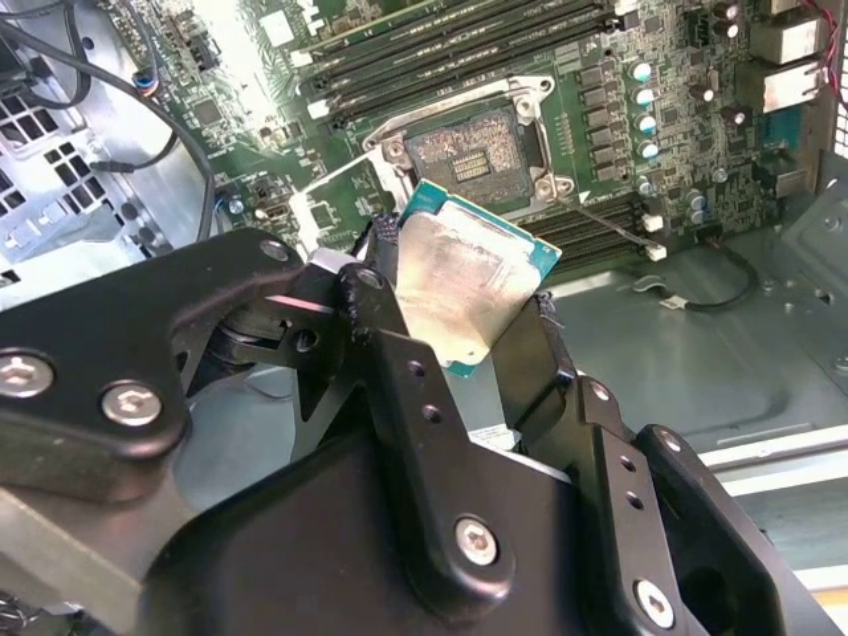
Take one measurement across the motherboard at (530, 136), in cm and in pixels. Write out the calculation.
Real size: about 31.2 cm
Edges: (196, 136), (803, 136)
Apparent size = 803 - 196 = 607 px
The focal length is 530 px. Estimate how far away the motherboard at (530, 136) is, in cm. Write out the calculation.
Distance from the camera = focal length * real size / apparent size = 530 * 31.2 / 607 = 27.2 cm
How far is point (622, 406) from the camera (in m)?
0.25
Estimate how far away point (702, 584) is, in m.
0.09
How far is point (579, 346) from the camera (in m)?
0.29
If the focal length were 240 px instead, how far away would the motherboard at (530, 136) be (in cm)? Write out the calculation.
Distance from the camera = focal length * real size / apparent size = 240 * 31.2 / 607 = 12.3 cm
